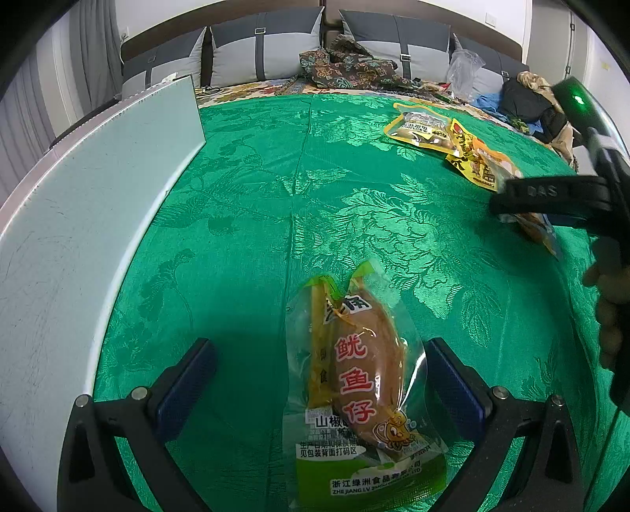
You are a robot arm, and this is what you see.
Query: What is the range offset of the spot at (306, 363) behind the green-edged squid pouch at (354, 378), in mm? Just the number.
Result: 20
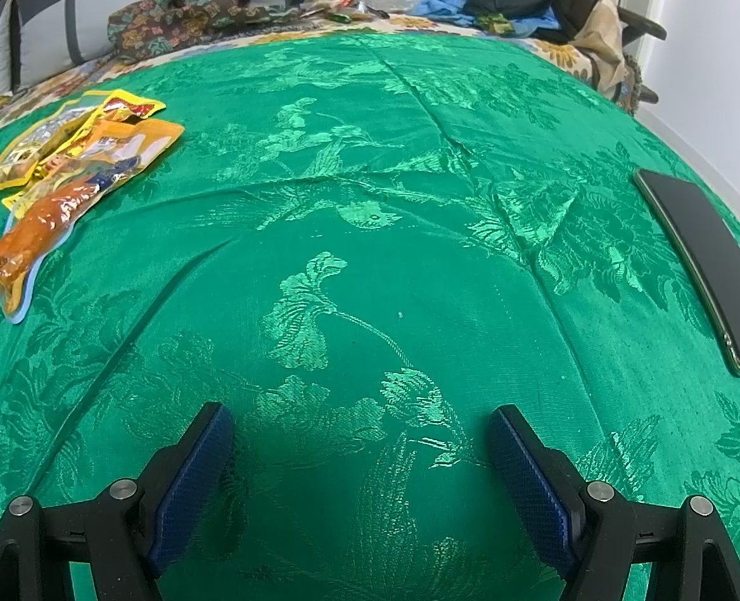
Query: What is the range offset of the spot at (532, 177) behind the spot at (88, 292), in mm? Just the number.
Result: 63
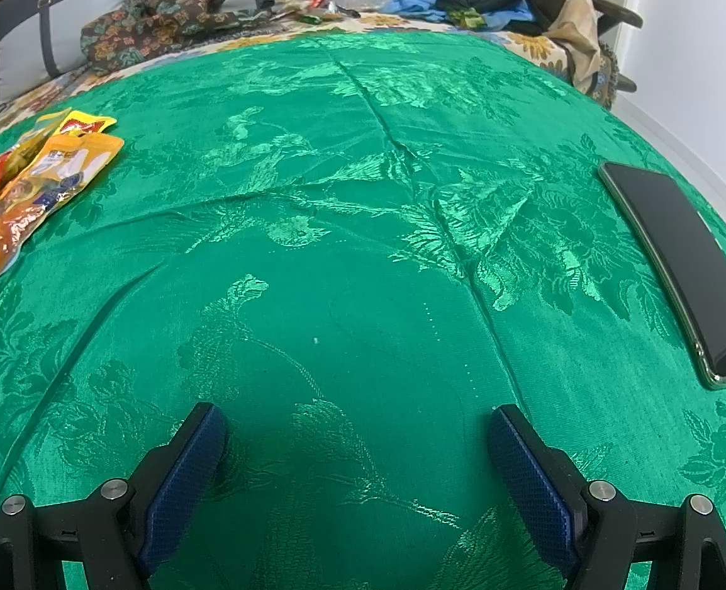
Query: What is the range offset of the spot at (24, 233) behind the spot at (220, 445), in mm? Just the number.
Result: 65
